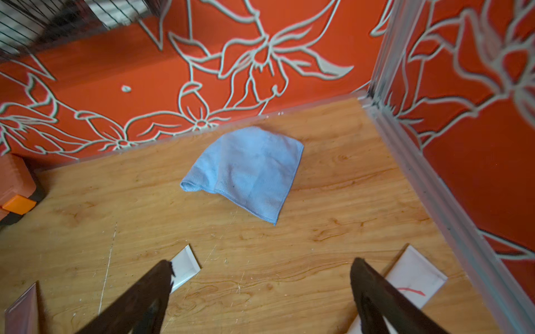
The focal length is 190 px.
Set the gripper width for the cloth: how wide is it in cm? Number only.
20.6
